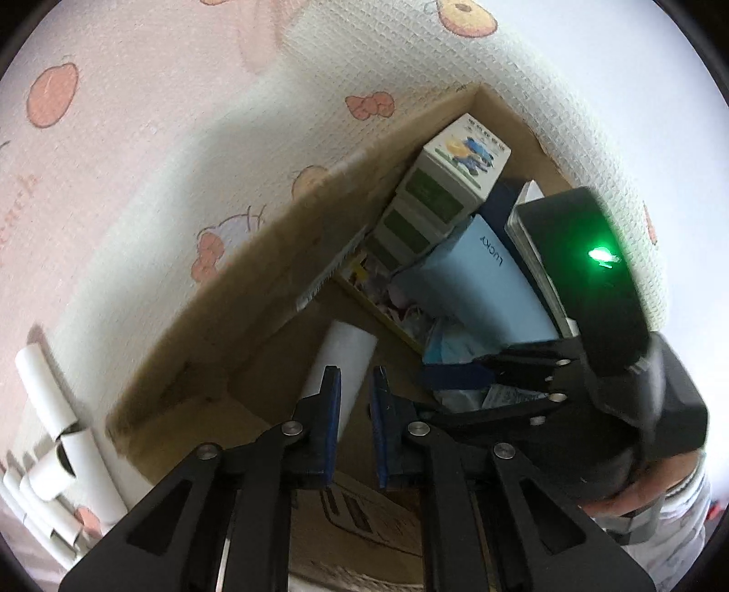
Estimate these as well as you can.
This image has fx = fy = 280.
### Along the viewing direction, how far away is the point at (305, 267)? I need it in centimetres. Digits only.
14.0

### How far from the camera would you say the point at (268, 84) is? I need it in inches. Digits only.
10.4

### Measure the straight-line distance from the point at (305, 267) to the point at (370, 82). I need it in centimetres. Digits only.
21.9

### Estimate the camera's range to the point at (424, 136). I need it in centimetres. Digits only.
14.3

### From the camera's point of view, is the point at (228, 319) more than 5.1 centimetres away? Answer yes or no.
yes

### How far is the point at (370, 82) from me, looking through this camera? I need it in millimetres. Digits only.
216

